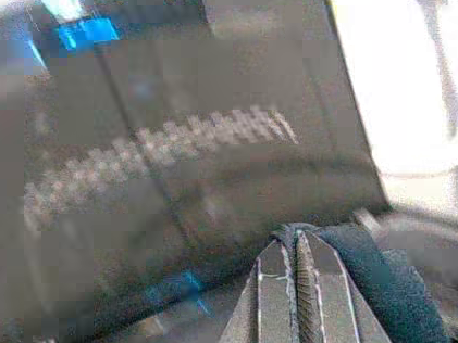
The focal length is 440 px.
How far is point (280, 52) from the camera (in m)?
0.449
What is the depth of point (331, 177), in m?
0.480
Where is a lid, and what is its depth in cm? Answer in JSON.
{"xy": [98, 164], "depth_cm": 39.9}
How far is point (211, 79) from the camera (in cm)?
42.7
